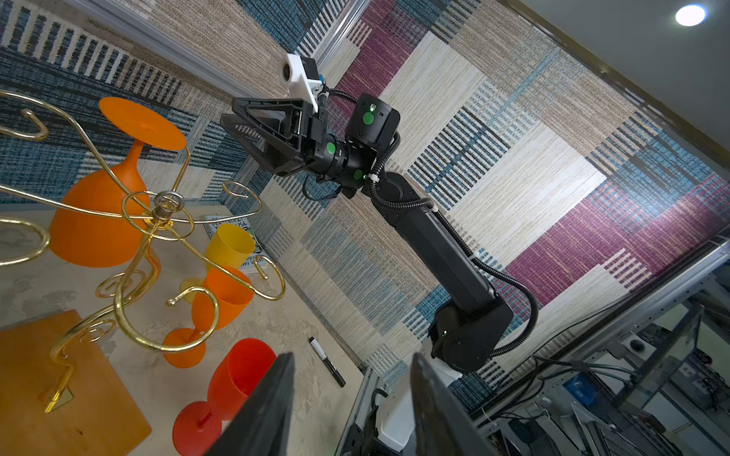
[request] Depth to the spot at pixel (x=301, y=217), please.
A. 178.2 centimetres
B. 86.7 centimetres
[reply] B. 86.7 centimetres
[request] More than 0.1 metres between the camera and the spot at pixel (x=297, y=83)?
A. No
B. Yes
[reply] B. Yes
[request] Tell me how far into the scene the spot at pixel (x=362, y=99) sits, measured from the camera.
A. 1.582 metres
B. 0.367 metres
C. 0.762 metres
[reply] B. 0.367 metres
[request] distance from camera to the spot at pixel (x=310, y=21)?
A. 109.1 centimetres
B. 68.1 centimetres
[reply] B. 68.1 centimetres
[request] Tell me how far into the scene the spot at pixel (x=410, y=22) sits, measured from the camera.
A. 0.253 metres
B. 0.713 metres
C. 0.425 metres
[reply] B. 0.713 metres
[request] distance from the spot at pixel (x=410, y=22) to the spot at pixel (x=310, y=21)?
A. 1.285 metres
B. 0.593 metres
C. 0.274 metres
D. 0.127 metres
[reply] C. 0.274 metres
